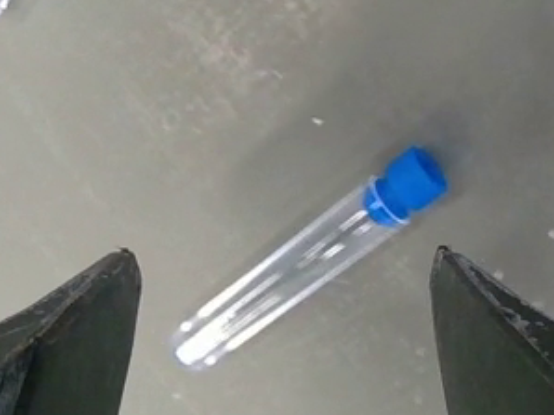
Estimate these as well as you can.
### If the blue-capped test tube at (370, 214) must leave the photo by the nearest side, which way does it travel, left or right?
right

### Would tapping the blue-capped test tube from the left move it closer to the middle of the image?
no

